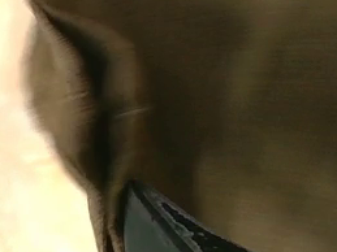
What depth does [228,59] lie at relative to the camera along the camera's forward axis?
0.488 ft

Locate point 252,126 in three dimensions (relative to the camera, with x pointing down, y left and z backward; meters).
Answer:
(0.000, -0.020, -0.150)

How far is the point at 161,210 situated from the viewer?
12.3 centimetres

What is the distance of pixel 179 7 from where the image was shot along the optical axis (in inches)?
6.16

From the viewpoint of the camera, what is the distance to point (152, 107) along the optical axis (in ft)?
0.560

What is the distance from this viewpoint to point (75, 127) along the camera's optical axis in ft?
0.556

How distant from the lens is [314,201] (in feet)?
0.468

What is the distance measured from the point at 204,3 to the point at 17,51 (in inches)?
4.81

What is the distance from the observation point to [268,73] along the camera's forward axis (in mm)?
142

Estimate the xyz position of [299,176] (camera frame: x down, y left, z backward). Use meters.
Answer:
(0.012, -0.029, -0.144)

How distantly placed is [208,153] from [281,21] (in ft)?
0.141

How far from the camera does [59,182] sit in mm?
249

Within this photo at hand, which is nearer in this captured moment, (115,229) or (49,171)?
(115,229)

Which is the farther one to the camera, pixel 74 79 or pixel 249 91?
pixel 74 79

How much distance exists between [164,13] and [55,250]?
154mm

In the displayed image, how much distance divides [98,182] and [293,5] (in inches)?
2.74

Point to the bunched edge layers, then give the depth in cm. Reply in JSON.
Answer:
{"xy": [82, 91], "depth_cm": 16.8}

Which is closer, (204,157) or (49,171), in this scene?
(204,157)
